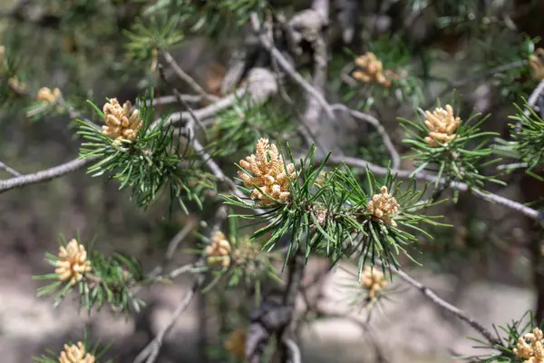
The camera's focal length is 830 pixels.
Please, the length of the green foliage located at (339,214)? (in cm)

about 10.3 centimetres

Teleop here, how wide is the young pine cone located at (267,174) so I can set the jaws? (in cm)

about 2.4 centimetres

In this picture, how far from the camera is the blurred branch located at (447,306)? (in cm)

about 45.3 centimetres

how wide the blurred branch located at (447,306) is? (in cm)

about 0.4 centimetres

